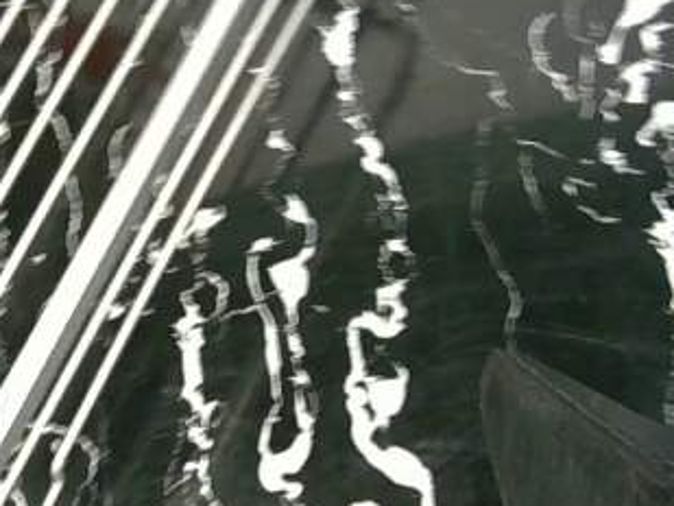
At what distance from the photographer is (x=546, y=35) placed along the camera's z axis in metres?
0.360

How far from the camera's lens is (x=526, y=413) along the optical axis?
130 mm

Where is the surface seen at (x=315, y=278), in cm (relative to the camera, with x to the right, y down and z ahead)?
(-1.0, 1.0, 35.2)

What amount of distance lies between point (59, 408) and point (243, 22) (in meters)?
0.185

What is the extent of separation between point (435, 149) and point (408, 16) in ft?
0.209

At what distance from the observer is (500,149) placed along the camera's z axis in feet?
1.151

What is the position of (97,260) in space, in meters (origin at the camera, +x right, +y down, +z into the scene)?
(-0.078, 0.003, 0.270)

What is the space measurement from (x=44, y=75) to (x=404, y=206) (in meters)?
0.194

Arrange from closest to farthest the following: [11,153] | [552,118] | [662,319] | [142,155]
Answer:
[142,155], [662,319], [552,118], [11,153]

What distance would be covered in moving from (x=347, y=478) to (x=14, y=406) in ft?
0.427

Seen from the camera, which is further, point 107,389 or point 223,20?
point 107,389

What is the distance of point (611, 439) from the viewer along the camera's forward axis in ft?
0.343

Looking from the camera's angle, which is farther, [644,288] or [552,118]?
[552,118]

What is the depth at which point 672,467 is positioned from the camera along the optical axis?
0.095 m

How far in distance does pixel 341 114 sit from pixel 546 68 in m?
0.085

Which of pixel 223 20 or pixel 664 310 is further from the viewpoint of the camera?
pixel 664 310

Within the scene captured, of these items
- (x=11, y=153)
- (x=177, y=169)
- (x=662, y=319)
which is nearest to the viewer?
(x=662, y=319)

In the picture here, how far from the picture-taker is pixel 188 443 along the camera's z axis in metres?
0.344

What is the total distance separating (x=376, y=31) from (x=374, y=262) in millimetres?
104

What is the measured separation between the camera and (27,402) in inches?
10.43

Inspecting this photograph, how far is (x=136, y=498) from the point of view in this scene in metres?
0.343

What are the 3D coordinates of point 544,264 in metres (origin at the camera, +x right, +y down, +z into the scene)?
(0.078, 0.005, 0.334)

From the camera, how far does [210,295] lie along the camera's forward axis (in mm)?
360
